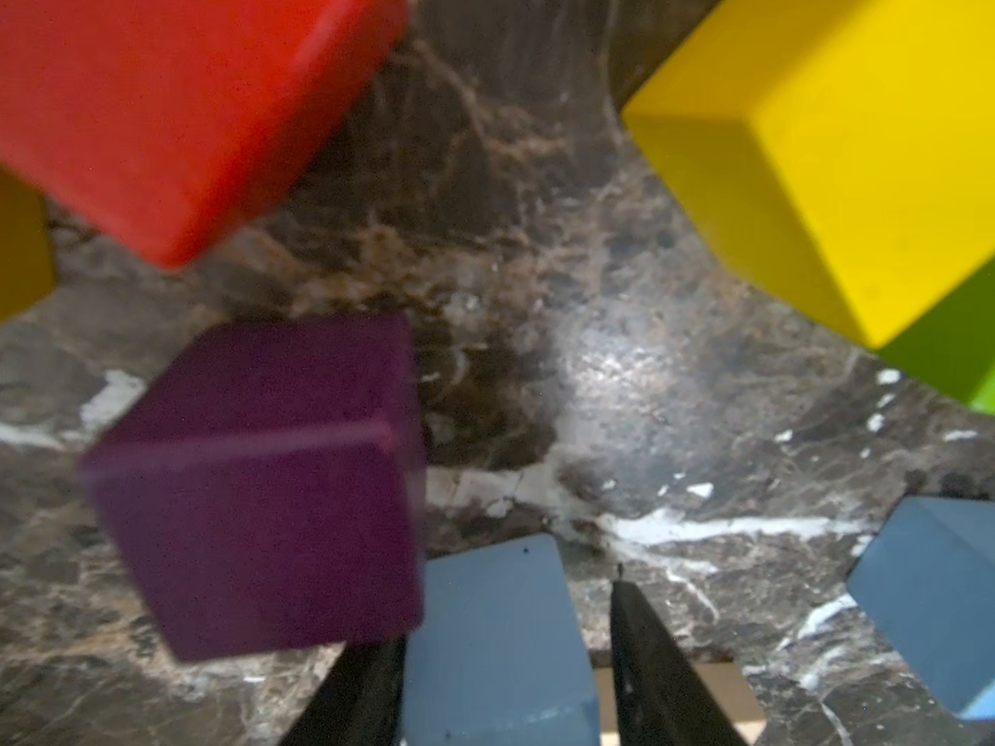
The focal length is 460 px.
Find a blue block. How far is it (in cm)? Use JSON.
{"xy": [489, 679], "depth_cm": 7.3}
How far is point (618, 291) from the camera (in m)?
0.074
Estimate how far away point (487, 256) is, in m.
0.069
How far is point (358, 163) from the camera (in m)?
0.061
